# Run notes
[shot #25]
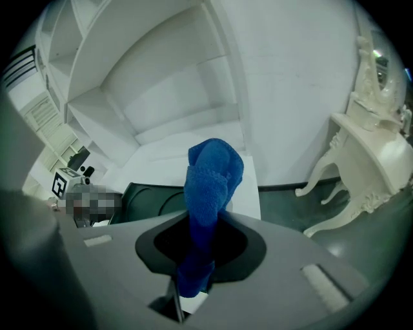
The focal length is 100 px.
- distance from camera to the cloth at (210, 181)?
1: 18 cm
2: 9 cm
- 2
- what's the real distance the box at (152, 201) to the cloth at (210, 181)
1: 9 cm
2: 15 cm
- 2
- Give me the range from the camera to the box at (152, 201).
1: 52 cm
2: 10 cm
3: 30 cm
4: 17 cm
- 4
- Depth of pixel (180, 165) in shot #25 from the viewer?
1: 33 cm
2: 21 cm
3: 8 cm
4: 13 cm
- 1
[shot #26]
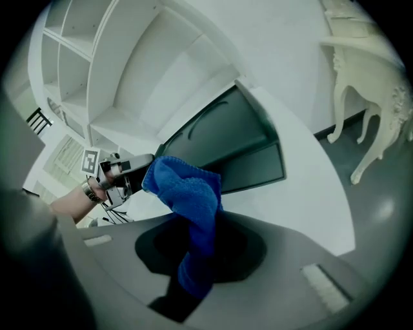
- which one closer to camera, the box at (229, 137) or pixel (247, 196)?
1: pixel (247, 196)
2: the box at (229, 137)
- 2
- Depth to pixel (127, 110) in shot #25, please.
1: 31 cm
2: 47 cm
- 2
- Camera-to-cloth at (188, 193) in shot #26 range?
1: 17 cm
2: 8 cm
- 2
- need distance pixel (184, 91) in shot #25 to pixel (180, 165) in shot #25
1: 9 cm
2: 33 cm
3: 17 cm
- 2
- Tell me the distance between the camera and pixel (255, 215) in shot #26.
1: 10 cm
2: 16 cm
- 1
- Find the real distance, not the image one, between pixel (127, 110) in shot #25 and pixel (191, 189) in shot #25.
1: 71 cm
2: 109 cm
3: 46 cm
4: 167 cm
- 1
